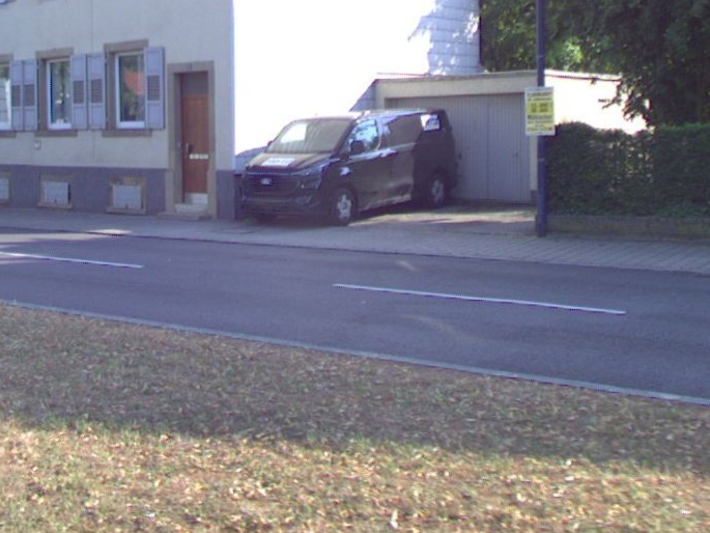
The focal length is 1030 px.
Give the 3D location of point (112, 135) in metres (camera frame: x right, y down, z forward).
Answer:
(-5.16, -2.68, 21.46)

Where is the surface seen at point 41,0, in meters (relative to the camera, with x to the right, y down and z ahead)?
(-7.16, -5.89, 22.60)

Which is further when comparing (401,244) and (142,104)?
(142,104)

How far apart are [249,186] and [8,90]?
396 inches

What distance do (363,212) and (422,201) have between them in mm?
2276

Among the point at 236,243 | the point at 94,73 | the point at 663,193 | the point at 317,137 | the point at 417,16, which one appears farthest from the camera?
the point at 417,16

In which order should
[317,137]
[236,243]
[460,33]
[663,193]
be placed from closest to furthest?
1. [663,193]
2. [236,243]
3. [317,137]
4. [460,33]

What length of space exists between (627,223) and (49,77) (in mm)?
13837

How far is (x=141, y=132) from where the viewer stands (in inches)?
825

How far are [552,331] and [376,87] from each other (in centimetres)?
1482

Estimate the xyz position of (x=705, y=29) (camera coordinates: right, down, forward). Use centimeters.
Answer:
(488, -327, 1518)

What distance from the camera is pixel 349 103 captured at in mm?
22082

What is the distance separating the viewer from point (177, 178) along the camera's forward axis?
67.6 ft

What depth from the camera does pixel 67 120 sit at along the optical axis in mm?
23420

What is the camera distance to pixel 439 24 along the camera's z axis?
24620 millimetres

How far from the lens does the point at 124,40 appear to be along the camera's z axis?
21018mm

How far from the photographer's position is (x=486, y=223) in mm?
18407

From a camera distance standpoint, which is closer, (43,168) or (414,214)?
(414,214)

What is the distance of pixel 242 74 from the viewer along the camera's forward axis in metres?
19.4

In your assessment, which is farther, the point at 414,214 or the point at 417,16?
the point at 417,16

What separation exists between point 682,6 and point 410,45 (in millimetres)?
9181

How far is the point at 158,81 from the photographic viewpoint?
20420mm

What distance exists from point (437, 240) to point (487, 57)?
45.1ft
